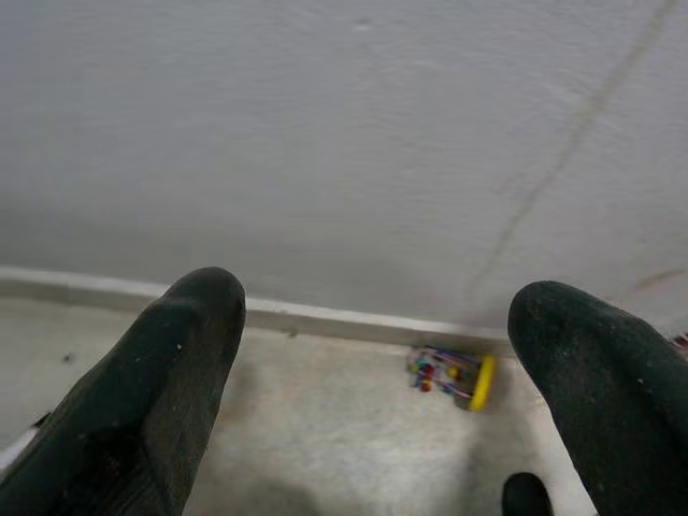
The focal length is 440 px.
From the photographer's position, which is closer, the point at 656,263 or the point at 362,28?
the point at 362,28

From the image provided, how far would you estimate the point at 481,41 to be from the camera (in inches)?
9.45

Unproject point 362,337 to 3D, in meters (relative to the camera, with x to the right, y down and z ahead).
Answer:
(0.023, 0.137, 0.726)

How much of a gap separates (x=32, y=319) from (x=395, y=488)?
2.258ft

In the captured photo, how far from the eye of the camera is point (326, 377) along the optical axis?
2.327 feet

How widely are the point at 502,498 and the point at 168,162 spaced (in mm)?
645

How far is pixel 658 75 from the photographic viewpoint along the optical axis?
0.246 metres

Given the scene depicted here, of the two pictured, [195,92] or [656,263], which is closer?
[195,92]

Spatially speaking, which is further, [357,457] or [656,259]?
[357,457]

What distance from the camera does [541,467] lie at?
2.202ft

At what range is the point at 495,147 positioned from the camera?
0.313m

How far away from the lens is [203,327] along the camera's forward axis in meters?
0.075

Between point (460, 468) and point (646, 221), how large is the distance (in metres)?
0.462

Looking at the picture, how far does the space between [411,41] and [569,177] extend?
17.4cm

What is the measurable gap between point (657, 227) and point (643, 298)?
0.168 m

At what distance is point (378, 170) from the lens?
0.351 meters

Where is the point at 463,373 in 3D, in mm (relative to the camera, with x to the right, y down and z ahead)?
(190, 197, 720)

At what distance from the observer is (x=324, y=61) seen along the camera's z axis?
10.39 inches

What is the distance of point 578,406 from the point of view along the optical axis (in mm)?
77

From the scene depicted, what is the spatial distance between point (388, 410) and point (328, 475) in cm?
13.3

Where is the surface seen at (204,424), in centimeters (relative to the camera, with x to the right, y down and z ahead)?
(-2.6, 3.1, 7.9)

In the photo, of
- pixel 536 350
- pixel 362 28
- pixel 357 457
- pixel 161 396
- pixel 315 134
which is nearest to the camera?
pixel 161 396

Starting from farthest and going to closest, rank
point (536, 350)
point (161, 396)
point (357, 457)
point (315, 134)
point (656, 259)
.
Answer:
point (357, 457) → point (656, 259) → point (315, 134) → point (536, 350) → point (161, 396)
